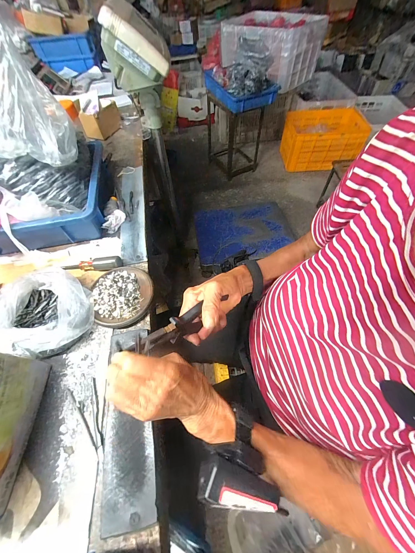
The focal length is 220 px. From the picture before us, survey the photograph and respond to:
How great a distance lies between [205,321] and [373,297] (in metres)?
0.177

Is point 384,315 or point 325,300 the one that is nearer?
point 384,315

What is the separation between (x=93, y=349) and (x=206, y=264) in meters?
0.787

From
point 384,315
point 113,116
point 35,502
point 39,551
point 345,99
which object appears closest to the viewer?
point 384,315

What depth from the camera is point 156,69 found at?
517mm

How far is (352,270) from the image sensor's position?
0.235 m

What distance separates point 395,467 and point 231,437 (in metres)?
0.144

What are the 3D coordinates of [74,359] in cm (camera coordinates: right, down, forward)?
(-20.3, 12.7, 33.3)

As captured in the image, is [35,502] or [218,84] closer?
[35,502]

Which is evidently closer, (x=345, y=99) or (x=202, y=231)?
(x=202, y=231)

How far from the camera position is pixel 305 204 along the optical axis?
1386mm

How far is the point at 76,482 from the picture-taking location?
257 mm

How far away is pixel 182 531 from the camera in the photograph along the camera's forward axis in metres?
0.623

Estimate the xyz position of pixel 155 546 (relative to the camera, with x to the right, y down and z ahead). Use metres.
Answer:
(-0.054, 0.277, 0.224)

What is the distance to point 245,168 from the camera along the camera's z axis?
1.639m

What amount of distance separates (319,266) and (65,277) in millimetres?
396

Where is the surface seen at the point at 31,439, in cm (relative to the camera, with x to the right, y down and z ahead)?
(-22.6, 21.0, 28.1)

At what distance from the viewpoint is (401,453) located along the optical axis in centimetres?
18.6

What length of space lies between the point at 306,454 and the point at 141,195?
0.559 metres

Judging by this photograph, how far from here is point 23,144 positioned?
1.206ft

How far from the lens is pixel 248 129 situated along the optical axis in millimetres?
1828

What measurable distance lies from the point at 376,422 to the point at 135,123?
3.083 feet

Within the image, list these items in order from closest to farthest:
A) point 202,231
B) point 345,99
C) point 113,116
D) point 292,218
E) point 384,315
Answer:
point 384,315 → point 113,116 → point 202,231 → point 292,218 → point 345,99
